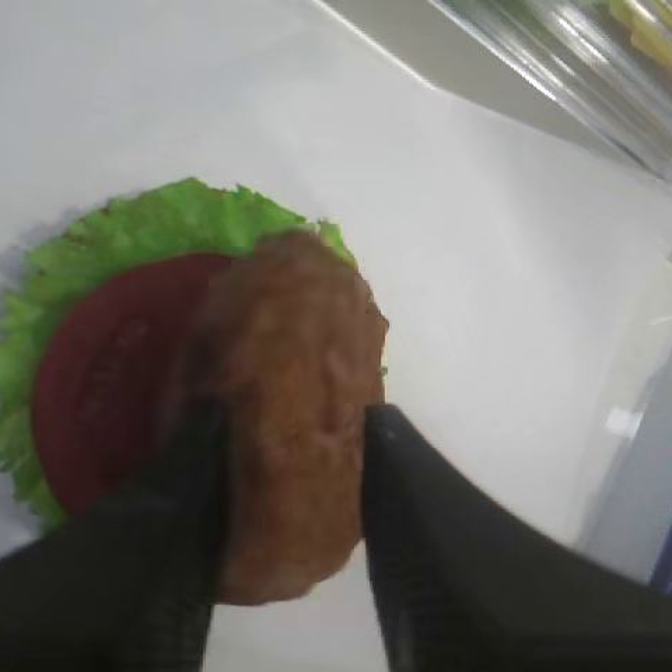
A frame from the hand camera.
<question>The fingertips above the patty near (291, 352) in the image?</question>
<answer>no</answer>
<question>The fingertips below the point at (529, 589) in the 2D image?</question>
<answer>no</answer>
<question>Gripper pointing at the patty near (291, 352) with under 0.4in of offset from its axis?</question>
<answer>no</answer>
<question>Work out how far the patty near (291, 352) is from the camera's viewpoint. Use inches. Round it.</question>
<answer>approximately 5in</answer>
